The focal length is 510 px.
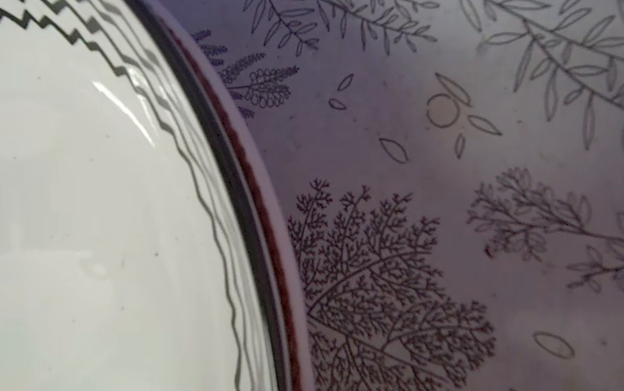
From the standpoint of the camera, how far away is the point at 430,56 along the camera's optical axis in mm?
120

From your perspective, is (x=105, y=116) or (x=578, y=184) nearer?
(x=578, y=184)

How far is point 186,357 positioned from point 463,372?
0.068 m

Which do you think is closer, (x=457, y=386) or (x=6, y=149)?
(x=457, y=386)

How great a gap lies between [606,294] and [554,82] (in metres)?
0.042

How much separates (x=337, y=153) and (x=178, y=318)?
57 millimetres

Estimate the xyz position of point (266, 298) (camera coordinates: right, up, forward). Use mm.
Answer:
(-7, -15, 83)

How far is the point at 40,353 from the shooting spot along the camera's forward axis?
0.157m

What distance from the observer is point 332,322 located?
134mm

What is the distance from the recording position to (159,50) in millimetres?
88

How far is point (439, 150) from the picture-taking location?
12.1cm

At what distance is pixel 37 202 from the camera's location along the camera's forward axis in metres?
0.151

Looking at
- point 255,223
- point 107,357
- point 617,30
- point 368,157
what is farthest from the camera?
point 107,357

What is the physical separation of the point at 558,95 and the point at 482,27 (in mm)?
21

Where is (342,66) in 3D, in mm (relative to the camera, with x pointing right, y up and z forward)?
(7, 31, 128)

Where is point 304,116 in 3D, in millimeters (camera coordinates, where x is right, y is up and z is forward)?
(-2, 20, 132)

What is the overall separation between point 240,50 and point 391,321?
0.252ft

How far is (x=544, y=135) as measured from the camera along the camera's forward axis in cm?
11.2

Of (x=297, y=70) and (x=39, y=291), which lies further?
(x=39, y=291)

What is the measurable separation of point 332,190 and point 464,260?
0.035 meters

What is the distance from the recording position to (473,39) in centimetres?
11.6

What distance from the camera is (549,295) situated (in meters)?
0.115

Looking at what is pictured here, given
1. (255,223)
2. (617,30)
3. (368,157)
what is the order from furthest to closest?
1. (368,157)
2. (617,30)
3. (255,223)
